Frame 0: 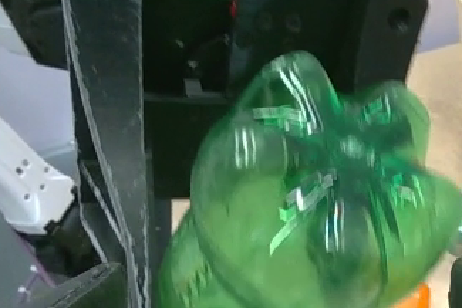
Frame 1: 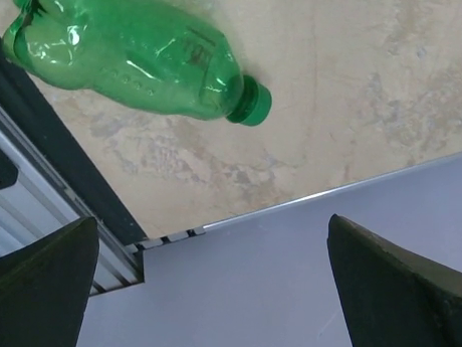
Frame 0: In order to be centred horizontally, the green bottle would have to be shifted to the left.
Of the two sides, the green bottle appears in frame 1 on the left.
